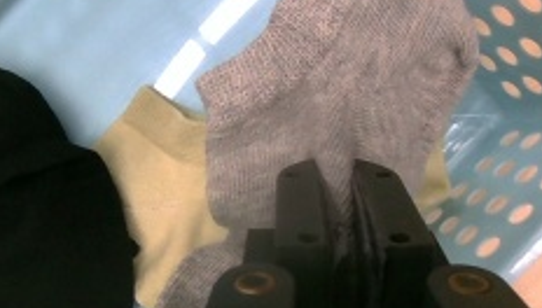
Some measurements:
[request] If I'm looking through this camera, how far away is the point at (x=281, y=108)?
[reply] 117 millimeters
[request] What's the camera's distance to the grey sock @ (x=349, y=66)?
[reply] 119 millimeters
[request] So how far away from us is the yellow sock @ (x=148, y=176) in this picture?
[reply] 214 millimeters
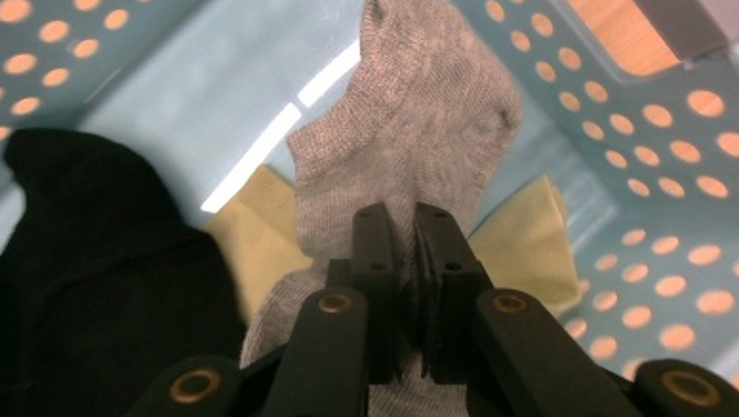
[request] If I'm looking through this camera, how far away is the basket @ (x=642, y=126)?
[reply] 141 millimeters
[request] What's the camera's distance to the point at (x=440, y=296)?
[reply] 80 millimeters
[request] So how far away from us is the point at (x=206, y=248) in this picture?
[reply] 154 millimeters
